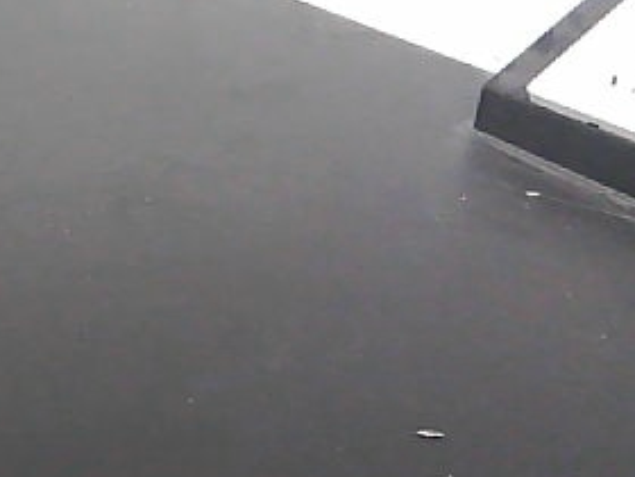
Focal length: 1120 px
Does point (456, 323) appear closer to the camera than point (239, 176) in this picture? Yes
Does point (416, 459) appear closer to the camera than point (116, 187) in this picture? Yes
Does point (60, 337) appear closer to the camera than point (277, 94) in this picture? Yes
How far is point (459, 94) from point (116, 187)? Approximately 10in.
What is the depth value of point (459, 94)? 26in.
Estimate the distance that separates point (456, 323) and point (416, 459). About 4in.
